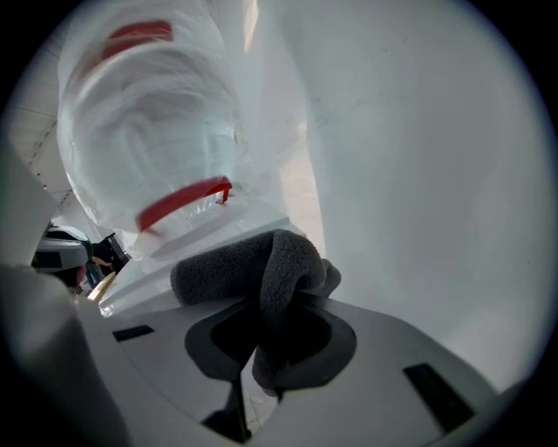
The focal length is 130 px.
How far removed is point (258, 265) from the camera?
9.8 centimetres

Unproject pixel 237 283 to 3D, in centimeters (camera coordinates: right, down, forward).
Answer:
(-3.3, 4.7, 9.6)

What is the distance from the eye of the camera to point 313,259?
96mm

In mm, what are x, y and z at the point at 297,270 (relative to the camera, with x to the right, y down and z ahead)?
(13, 32, 88)

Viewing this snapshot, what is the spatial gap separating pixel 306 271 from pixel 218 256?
0.07m

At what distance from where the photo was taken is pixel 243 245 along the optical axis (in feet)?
0.33

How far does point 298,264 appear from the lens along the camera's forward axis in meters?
0.09

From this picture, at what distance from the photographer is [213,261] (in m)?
0.10

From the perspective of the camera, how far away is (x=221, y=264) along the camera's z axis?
95 mm

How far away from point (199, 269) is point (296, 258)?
0.08 m

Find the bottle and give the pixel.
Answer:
(148, 131)

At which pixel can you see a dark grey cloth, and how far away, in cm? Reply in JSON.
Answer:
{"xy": [253, 267], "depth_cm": 9.7}

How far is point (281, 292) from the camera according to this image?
0.08 meters

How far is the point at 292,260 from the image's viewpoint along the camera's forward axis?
89mm
